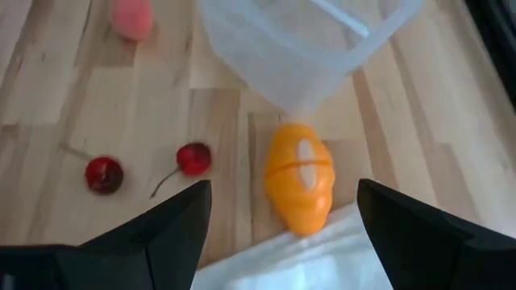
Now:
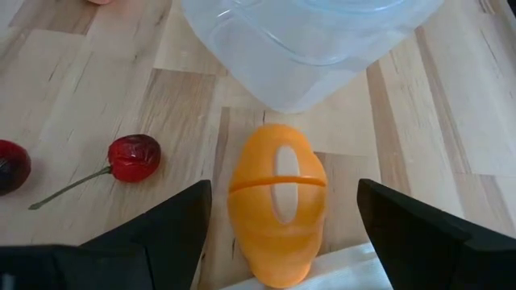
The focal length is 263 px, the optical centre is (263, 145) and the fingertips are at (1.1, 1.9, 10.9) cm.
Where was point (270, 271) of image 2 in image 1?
[300, 223]
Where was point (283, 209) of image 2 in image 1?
[306, 183]
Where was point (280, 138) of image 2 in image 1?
[298, 134]
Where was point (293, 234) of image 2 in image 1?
[314, 199]
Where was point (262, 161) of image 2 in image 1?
[288, 152]
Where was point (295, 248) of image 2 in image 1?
[315, 208]
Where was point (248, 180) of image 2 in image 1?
[281, 165]
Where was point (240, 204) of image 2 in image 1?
[278, 182]
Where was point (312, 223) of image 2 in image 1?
[326, 190]
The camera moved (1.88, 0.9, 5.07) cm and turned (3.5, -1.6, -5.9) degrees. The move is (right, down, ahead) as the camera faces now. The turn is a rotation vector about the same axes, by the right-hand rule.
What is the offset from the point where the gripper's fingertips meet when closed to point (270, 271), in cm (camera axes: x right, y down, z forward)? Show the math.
Match in image 1: (300, 223)
Lens distortion: small
With the camera's turn undone = (300, 223) rotated by (-3.5, 1.6, 5.9) degrees = (299, 245)
Shift in x = 299 − 270 = 29 px
Pixels from centre = 299 − 263 = 36 px
Depth = (focal length × move right − pixels from centre × move ahead) / shift = (263 × 1.88 − 36 × 5.07) / 29 = (494.44 − 182.52) / 29 = 311.92 / 29 = 10.8 cm
Right of the camera = (x − centre x) × depth / focal length = (270 − 263) × 10.8 / 263 = 0.3 cm
Down from the camera = (y − centre y) × depth / focal length = (271 − 145) × 10.8 / 263 = 5.2 cm
From the fingertips = (right, down, depth) − fingertips = (0.3, 5.2, 10.8) − (1.1, 1.9, 10.9) = (-0.8, 3.3, -0.1) cm
Would closing now pinch that exact spot? no
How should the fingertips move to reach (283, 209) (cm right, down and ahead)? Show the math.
Match in image 1: (306, 183)
Lens distortion: small
With the camera's turn undone = (306, 183) rotated by (-3.5, 1.6, 5.9) degrees = (309, 204)
Shift in x = 309 − 283 = 26 px
Pixels from centre = 309 − 263 = 46 px
Depth = (focal length × move right − pixels from centre × move ahead) / shift = (263 × 1.88 − 46 × 5.07) / 26 = (494.44 − 233.22) / 26 = 261.22 / 26 = 10.0 cm
Right of the camera = (x − centre x) × depth / focal length = (283 − 263) × 10.0 / 263 = 0.8 cm
Down from the camera = (y − centre y) × depth / focal length = (209 − 145) × 10.0 / 263 = 2.4 cm
From the fingertips = (right, down, depth) − fingertips = (0.8, 2.4, 10.0) − (1.1, 1.9, 10.9) = (-0.3, 0.5, -0.9) cm
Would closing now pinch that exact spot? yes
